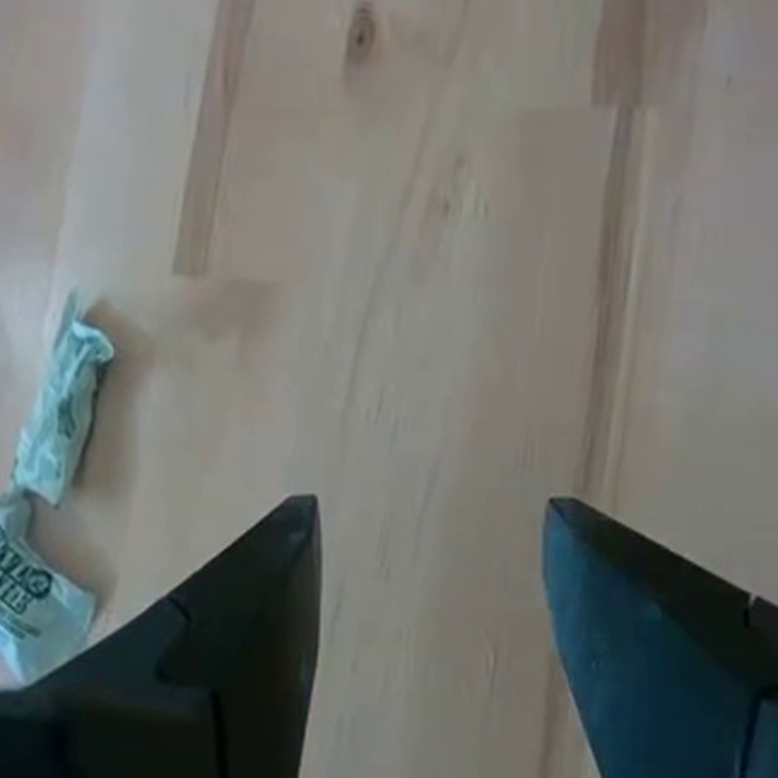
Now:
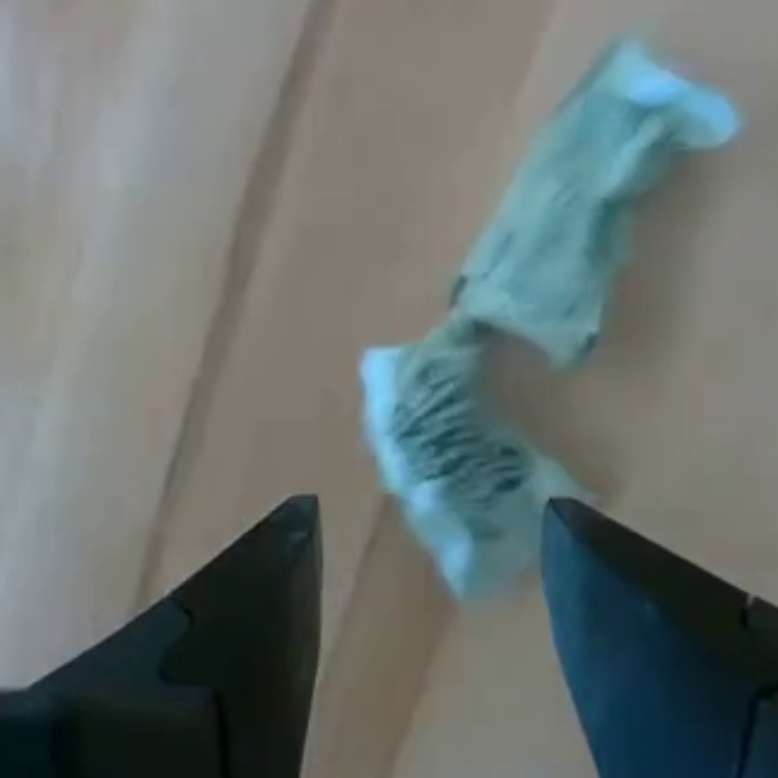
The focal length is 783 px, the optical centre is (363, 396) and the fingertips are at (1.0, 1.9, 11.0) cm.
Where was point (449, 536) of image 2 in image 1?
[2, 636]
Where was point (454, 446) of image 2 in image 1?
out of view
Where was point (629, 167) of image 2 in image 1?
[75, 378]
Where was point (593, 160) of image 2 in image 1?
[61, 376]
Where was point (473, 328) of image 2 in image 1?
[21, 493]
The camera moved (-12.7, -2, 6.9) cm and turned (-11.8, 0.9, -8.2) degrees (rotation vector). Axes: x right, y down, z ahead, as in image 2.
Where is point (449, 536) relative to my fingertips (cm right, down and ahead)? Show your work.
Same point in image 1: (2, 636)
Lens distortion: small
Without the rotation = (2, 636) rotated by (11.8, -0.9, 8.2) degrees = (-19, 417)
Parallax in x = -19 − 449 = -468 px
Pixels from centre = -19 − 363 = -382 px
Depth = (focal length × move right − pixels from centre × move ahead) / parallax = (783 × (-12.7) − (-382) × 6.9) / (-468) = (-9944.1 − (-2635.8)) / (-468) = -7308.3 / (-468) = 15.6 cm
Right of the camera = (x − centre x) × depth / focal length = (449 − 363) × 15.6 / 783 = 1.7 cm
Down from the camera = (y − centre y) × depth / focal length = (536 − 396) × 15.6 / 783 = 2.8 cm
Offset = (right, down, depth) − fingertips = (1.7, 2.8, 15.6) − (1.0, 1.9, 11.0) = (0.7, 0.9, 4.6) cm
Between the fingers? no
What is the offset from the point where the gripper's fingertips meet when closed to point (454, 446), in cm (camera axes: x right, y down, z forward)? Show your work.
Same point in image 1: out of view, so can't triangulate
Estimated depth ≈ 15.2 cm
Right of the camera = (x − centre x) × depth / focal length = (454 − 363) × 15.2 / 783 = 1.8 cm
Down from the camera = (y − centre y) × depth / focal length = (446 − 396) × 15.2 / 783 = 1.0 cm
Offset = (right, down, depth) − fingertips = (1.8, 1.0, 15.2) − (1.0, 1.9, 11.0) = (0.8, -0.9, 4.2) cm
Between the fingers? no
